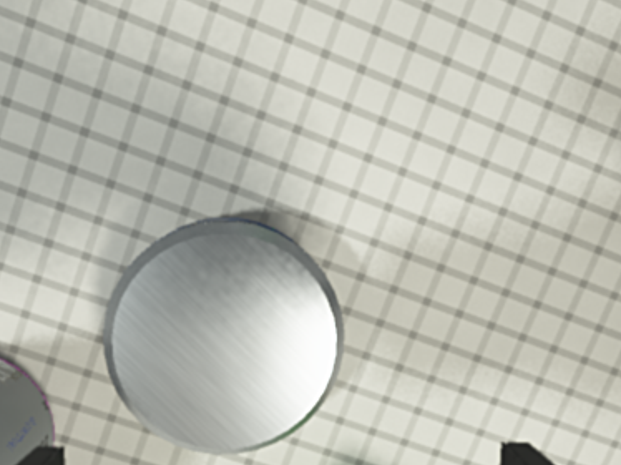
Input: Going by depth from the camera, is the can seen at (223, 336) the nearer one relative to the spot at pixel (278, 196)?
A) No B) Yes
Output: B
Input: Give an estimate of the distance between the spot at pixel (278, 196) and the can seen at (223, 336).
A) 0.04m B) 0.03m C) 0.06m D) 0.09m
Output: C
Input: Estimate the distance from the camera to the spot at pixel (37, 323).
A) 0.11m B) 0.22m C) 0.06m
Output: B
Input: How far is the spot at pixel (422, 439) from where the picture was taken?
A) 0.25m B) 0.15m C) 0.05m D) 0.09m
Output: A
